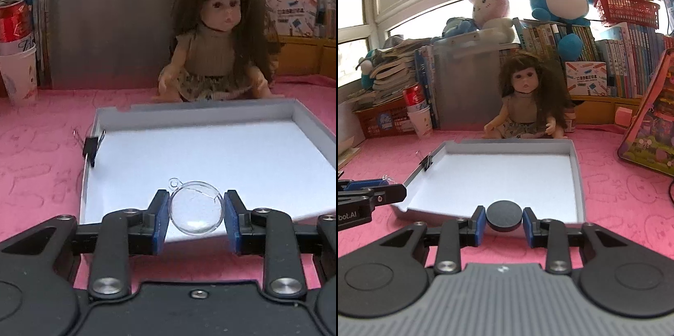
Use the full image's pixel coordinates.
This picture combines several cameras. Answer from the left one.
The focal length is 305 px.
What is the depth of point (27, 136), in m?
0.390
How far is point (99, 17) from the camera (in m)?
0.501
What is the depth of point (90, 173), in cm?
30.6
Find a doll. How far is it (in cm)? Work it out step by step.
Pixel: (216, 46)
Endpoints: (174, 35), (266, 33)
Size in the image = sqrt((266 - 174)^2 + (35 - 33)^2) = 92 px
Physical size: about 15.6 cm
Depth = focal length * physical size / size in the image = 305 * 15.6 / 92 = 51.7 cm
